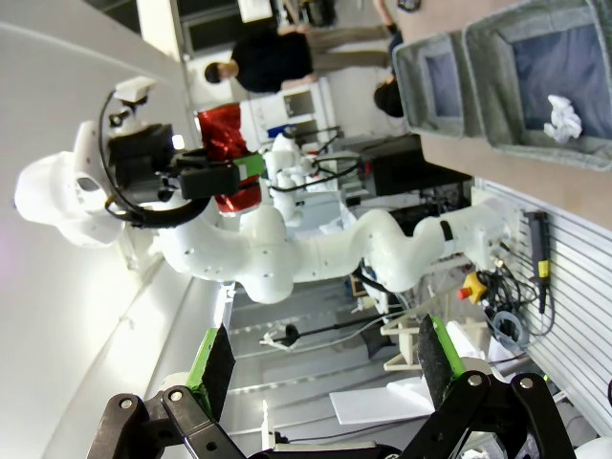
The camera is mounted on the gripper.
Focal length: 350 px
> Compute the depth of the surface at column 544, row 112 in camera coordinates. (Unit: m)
0.440 metres
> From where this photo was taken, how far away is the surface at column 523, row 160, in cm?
54.2 centimetres
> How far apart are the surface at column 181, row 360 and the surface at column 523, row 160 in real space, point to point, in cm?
344.2 centimetres
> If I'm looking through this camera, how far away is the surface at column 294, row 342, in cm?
215.3 centimetres
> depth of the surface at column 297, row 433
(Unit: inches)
132.0 inches
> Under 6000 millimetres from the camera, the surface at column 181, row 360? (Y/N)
Y
